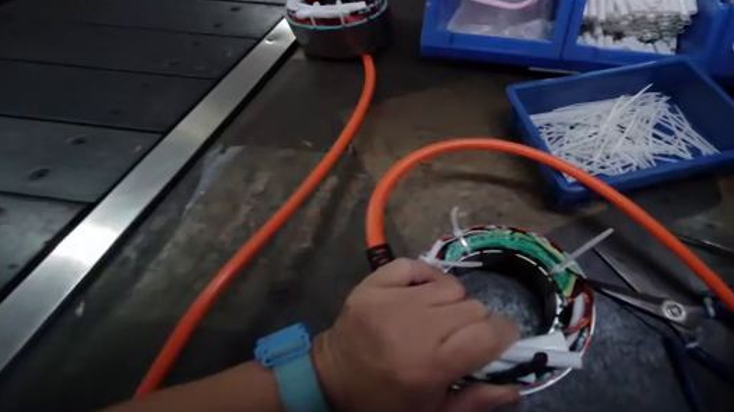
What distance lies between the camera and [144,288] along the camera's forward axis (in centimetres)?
41.4

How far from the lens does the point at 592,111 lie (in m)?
0.387

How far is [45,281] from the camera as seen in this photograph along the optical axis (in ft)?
1.449

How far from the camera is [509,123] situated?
41.4 centimetres

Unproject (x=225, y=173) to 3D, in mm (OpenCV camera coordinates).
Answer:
(-127, -45, 459)

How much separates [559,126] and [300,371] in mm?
316

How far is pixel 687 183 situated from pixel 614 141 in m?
0.081

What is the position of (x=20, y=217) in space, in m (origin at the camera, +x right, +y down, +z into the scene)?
(-0.289, 0.001, 0.482)

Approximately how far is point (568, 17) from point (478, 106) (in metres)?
0.158

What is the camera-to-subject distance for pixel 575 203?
1.208ft

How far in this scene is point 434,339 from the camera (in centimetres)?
24.6

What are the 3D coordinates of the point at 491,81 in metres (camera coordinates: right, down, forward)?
(0.137, -0.183, 0.462)

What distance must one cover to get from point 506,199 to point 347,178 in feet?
0.488

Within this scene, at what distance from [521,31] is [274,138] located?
316 millimetres

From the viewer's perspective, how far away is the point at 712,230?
33.2 centimetres

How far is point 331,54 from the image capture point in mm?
516

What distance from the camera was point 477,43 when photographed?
426mm
